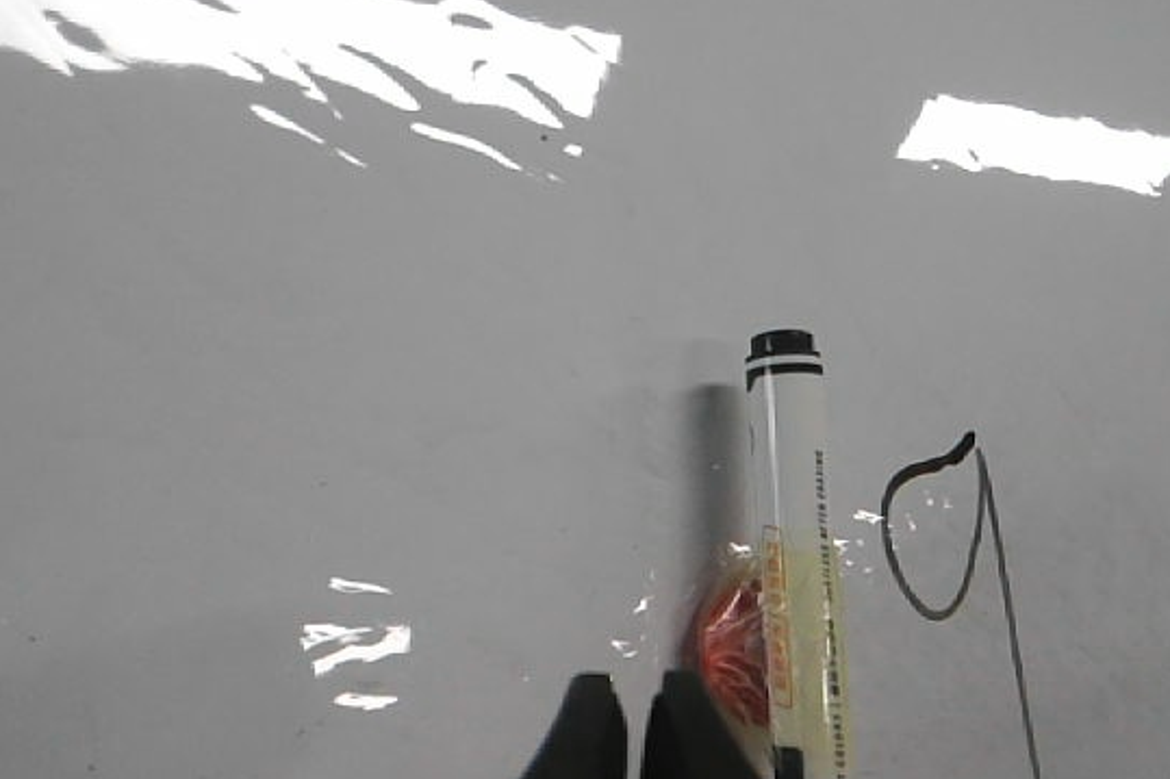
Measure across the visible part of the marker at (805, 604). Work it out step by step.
Real size: about 1.6 cm
Edge pixels: (763, 607), (841, 602)
Apparent size = sqrt((841 - 763)^2 + (607 - 602)^2) = 78 px
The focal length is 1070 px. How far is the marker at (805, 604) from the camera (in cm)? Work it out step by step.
Distance from the camera = focal length * real size / apparent size = 1070 * 1.6 / 78 = 21.9 cm
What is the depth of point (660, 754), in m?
0.100
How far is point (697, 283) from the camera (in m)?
0.232
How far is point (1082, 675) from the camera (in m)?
0.288
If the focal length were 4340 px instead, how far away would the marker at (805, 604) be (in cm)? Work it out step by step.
Distance from the camera = focal length * real size / apparent size = 4340 * 1.6 / 78 = 89.0 cm
